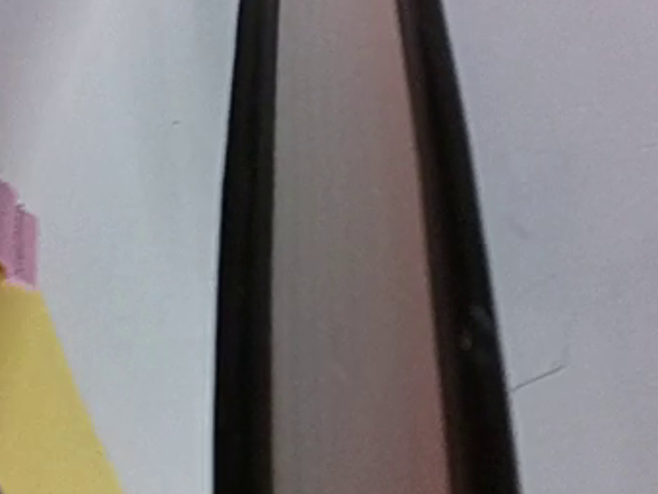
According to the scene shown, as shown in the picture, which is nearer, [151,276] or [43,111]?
[43,111]

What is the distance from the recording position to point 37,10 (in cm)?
23.7

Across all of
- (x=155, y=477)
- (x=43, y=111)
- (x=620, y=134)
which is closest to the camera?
(x=43, y=111)

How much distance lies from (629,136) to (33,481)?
58.0 centimetres

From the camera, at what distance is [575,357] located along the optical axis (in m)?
0.632

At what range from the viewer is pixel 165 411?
1.030ft

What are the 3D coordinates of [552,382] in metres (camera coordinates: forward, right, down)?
(0.642, 0.228, 0.142)

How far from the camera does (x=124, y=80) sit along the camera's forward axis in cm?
30.3

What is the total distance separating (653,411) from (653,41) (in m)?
0.379

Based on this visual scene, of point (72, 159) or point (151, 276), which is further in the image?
point (151, 276)

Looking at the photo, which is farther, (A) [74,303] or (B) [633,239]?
(B) [633,239]

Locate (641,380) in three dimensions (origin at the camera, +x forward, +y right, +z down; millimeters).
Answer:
(619, 320, 142)

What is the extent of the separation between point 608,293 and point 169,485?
1.562 feet

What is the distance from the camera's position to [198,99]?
15.09 inches

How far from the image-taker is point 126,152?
0.302 metres

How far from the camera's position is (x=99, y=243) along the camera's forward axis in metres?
0.276

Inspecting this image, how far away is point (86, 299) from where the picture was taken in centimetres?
26.2

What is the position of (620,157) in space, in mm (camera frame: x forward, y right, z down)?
(591, 282, -84)

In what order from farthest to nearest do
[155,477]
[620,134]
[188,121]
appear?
1. [620,134]
2. [188,121]
3. [155,477]

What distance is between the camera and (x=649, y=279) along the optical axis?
0.602 metres

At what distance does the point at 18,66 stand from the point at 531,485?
0.642m

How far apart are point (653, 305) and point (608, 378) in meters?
0.088
